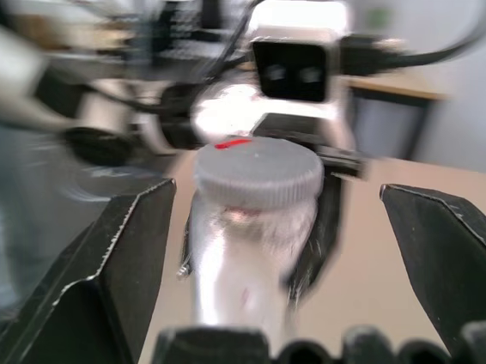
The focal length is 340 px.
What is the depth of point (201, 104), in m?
0.229
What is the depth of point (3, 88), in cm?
26.0
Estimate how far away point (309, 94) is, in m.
0.181
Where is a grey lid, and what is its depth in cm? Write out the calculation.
Pixel: (264, 172)
Endpoints: (194, 173), (322, 173)
Span in pixels = 322 − 194 = 128 px
Real span ≈ 4.1 cm
Depth = focal length × real span ÷ span in pixels = 340 × 4.1 ÷ 128 = 10.9 cm
